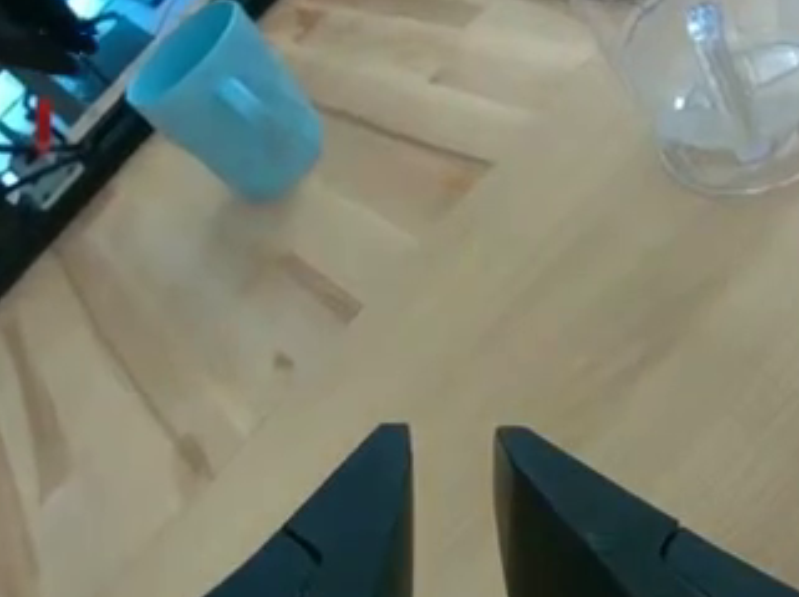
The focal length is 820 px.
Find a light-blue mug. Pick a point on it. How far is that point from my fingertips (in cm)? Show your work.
Where the fingertips would meet: at (473, 459), depth ~ 10.9 cm
Light-blue mug: at (217, 95), depth ~ 45.9 cm
Forward = object depth - fingertip depth = 45.9 - 10.9 = 35.0 cm
Right of the fingertips ~ -11.0 cm
Down from the fingertips ~ -14.5 cm
Distance = sqrt(forward**2 + right**2 + down**2) = sqrt(35.0**2 + (-11.0)**2 + (-14.5)**2) = 39.4 cm
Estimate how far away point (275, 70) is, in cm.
48.8
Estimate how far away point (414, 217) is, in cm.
42.9
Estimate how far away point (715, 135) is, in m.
0.246
